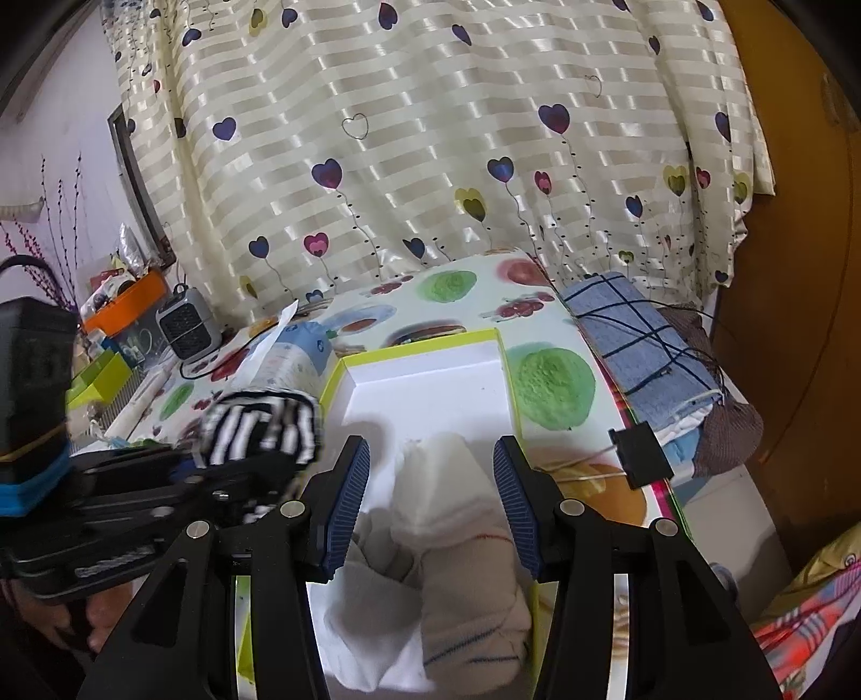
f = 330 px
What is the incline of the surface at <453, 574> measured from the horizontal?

10 deg

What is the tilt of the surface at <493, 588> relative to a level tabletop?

23 deg

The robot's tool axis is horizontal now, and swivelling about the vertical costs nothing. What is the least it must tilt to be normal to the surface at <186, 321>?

1 deg

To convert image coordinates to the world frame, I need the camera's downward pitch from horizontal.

34 deg

